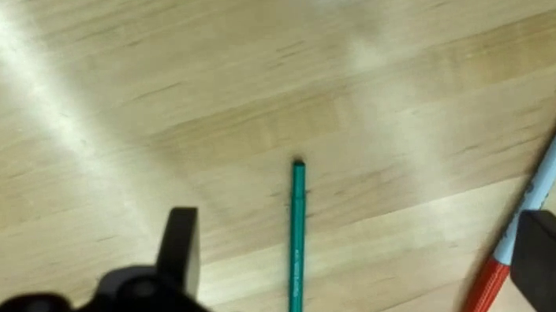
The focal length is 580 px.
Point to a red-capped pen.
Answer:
(535, 203)

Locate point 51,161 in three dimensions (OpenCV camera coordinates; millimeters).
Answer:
(-111, 3, 280)

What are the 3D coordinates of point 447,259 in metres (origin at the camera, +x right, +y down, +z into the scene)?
(0.090, 0.055, 0.311)

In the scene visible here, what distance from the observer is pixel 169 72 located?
0.266m

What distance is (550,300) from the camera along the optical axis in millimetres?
144

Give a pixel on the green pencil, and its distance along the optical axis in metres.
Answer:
[298, 250], 0.299 metres

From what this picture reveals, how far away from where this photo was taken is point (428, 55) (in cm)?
26.9

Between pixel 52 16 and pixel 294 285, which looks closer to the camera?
pixel 52 16

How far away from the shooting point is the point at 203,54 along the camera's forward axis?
0.264 metres

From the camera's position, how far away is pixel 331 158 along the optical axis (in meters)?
0.286

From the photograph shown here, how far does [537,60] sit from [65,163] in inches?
9.01

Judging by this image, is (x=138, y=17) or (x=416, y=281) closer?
(x=138, y=17)

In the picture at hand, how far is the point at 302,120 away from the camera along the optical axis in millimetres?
278

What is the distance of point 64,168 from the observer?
0.282 metres

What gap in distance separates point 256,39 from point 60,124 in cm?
10.2

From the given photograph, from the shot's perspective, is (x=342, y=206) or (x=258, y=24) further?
(x=342, y=206)

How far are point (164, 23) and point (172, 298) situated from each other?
0.175 metres

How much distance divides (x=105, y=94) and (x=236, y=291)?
0.127m

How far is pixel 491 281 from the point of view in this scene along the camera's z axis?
0.305m
